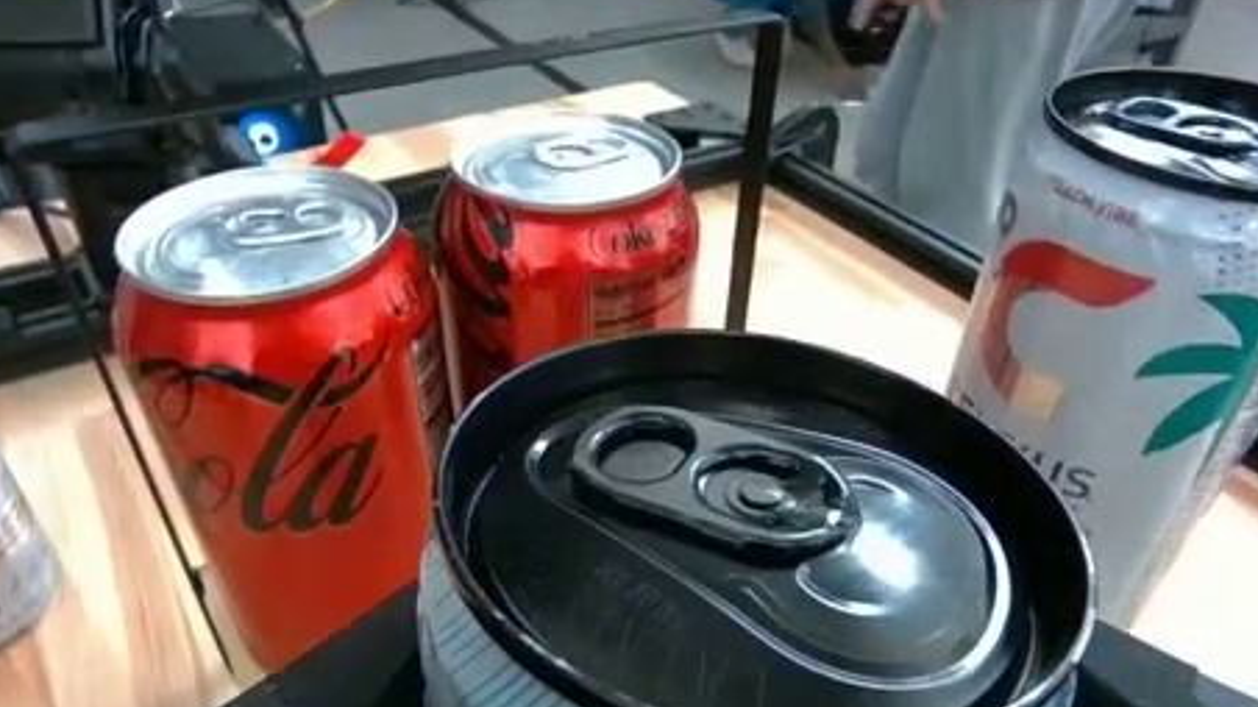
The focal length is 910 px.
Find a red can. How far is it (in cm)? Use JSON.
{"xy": [279, 346], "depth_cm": 16.6}
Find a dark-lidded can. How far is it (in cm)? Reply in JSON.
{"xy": [755, 597], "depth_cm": 7.4}
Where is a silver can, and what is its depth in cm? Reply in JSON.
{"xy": [1200, 182], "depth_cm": 13.5}
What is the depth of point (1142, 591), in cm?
18.5
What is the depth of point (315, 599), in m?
0.208
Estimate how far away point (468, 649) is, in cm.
7.1
